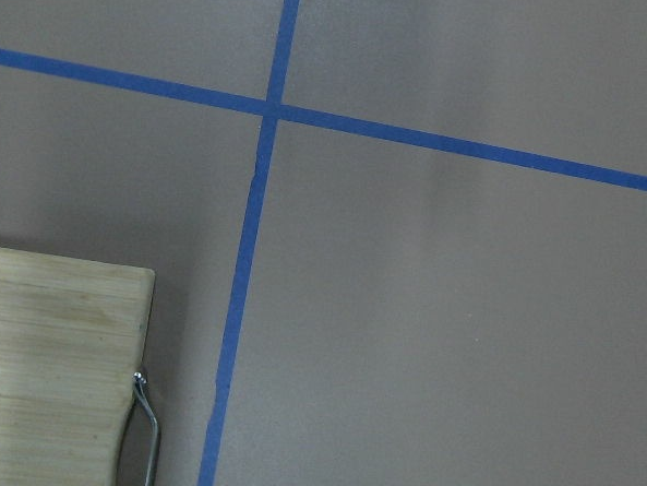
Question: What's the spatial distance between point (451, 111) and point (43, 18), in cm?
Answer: 27.3 cm

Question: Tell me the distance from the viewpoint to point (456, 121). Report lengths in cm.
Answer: 34.8 cm

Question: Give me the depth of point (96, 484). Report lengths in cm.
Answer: 30.8 cm

